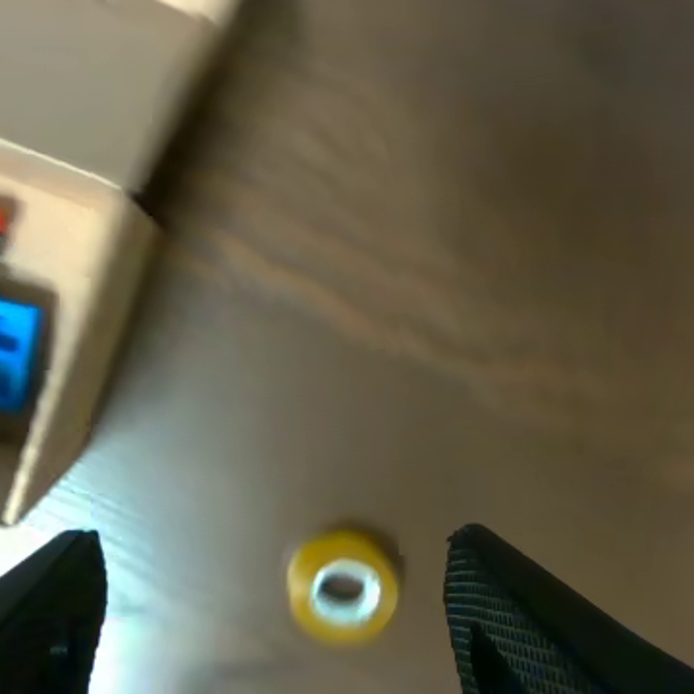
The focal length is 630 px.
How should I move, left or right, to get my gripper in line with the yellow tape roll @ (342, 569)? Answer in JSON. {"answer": "right"}
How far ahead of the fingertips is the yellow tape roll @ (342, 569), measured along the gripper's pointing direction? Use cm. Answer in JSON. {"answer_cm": 18.2}
